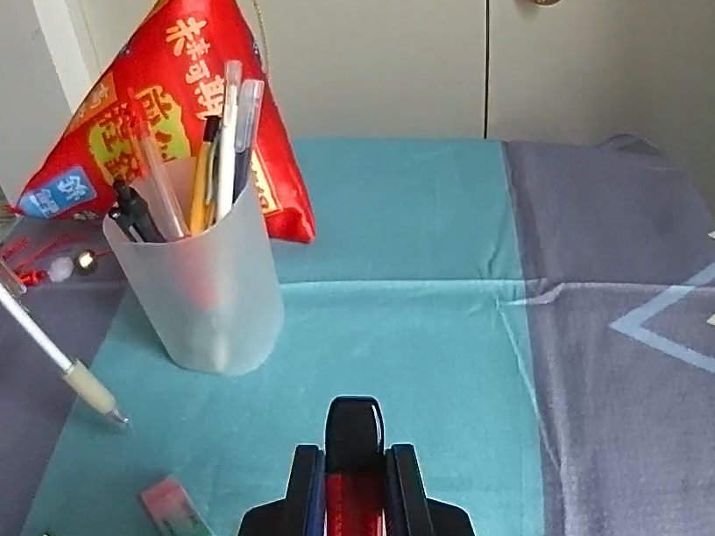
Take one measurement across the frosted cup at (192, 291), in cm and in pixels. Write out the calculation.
Real size: about 7.0 cm
Opposite edges: (141, 304), (275, 271)
Size in the image = sqrt((275 - 141)^2 + (304 - 271)^2) = 138 px
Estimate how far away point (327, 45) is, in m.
0.579
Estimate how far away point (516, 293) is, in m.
0.299
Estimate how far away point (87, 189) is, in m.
0.310
